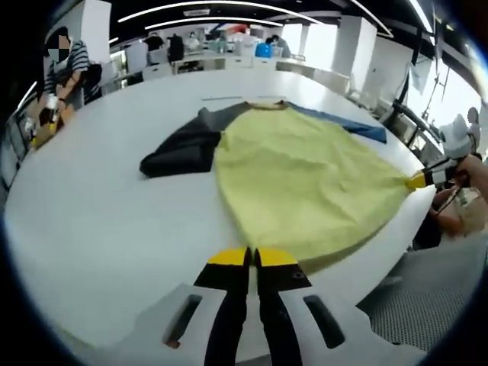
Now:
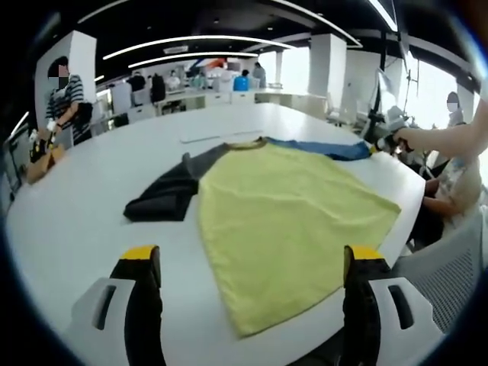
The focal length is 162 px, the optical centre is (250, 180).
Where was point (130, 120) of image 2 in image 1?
[144, 78]
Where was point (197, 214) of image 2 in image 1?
[216, 165]
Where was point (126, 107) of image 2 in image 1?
[141, 66]
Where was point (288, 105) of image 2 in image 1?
[310, 77]
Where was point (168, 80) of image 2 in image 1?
[186, 41]
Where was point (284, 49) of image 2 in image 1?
[311, 23]
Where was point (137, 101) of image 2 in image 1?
[153, 60]
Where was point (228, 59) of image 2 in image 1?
[251, 26]
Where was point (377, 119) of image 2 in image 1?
[401, 110]
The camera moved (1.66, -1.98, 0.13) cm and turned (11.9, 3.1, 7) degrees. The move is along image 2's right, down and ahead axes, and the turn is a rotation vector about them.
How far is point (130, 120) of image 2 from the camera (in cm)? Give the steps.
Match in image 1: (144, 78)
Lens distortion: too large to triangulate
Estimated depth ~ 174.6 cm
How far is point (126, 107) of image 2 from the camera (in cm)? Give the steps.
Match in image 1: (141, 66)
Lens distortion: too large to triangulate
Estimated depth ~ 157.8 cm
